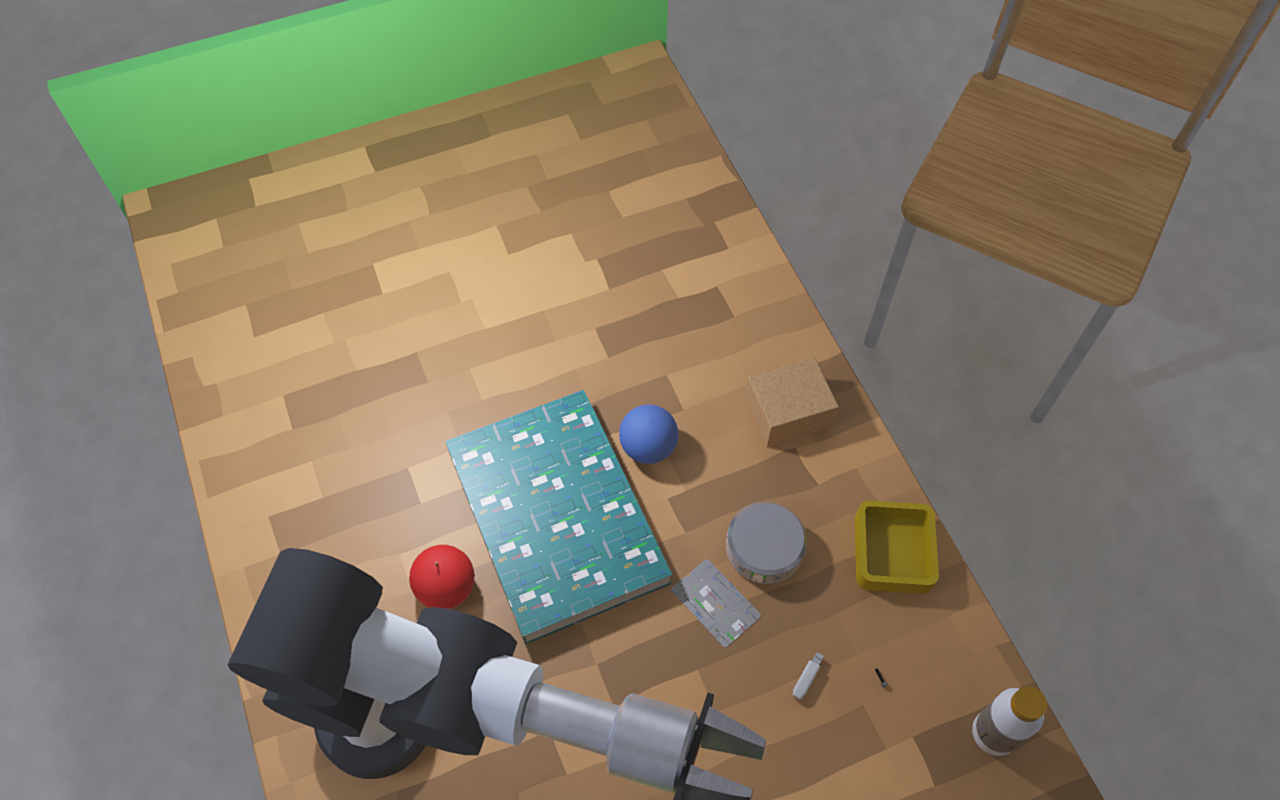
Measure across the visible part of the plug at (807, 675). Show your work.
Actual size ≈ 5.2 cm
Endpoints: (796, 698), (819, 654)
Size in the image = √((819 − 796)² + (698 − 654)²) = 50 px
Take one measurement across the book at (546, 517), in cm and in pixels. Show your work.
Actual size ≈ 16.7 cm
Endpoints: (485, 542), (629, 485)
Size in the image = √((629 − 485)² + (542 − 485)²) = 155 px
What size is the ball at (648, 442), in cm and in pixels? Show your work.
Actual size ≈ 6.4 cm
Endpoints: (648, 405), (648, 463)
Size in the image = 463 − 405 = 58 px
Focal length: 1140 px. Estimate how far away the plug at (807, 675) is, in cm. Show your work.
Depth = focal length × actual size / size in the image = 1140 × 5.2 / 50 = 118.6 cm
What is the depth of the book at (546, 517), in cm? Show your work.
Depth = focal length × actual size / size in the image = 1140 × 16.7 / 155 = 122.8 cm
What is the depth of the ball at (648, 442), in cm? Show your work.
Depth = focal length × actual size / size in the image = 1140 × 6.4 / 58 = 125.8 cm
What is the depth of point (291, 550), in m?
0.876
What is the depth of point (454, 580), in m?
1.162
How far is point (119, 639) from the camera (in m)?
2.136
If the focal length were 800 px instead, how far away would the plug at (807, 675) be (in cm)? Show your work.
Depth = focal length × actual size / size in the image = 800 × 5.2 / 50 = 83.2 cm
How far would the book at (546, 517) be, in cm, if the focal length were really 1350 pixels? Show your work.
Depth = focal length × actual size / size in the image = 1350 × 16.7 / 155 = 145.5 cm
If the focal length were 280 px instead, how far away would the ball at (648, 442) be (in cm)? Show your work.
Depth = focal length × actual size / size in the image = 280 × 6.4 / 58 = 30.9 cm
